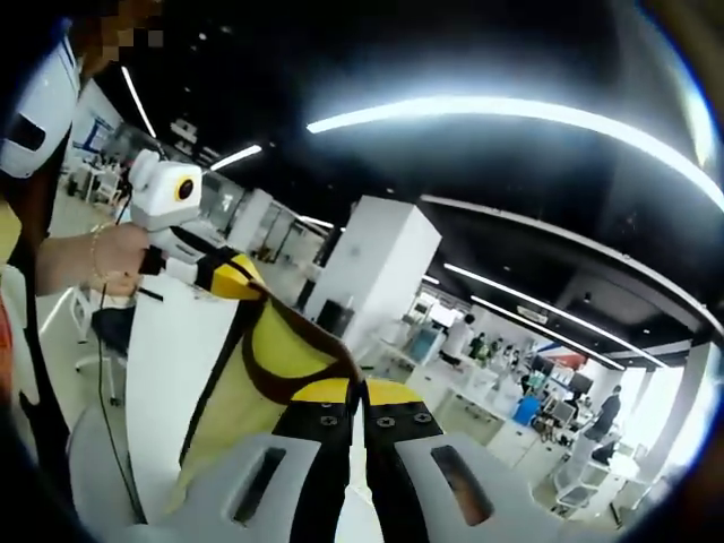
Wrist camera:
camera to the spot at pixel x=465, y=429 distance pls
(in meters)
2.796
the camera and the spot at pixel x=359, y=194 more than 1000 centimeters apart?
Nope.
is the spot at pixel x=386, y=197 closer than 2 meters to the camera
Nope.
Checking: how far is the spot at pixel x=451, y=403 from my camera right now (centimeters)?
362.7
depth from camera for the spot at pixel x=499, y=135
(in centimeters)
159.5
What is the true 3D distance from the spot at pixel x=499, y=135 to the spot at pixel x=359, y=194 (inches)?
111.6
